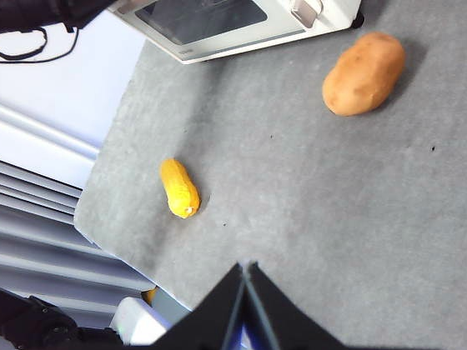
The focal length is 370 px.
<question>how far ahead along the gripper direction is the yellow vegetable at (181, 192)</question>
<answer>about 40 cm</answer>
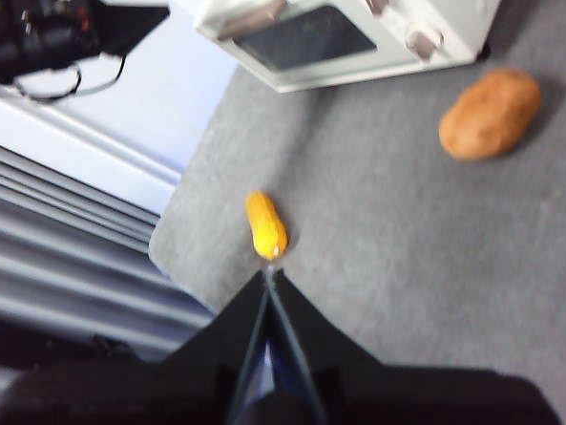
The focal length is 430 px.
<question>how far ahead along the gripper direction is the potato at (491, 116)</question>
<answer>about 25 cm</answer>
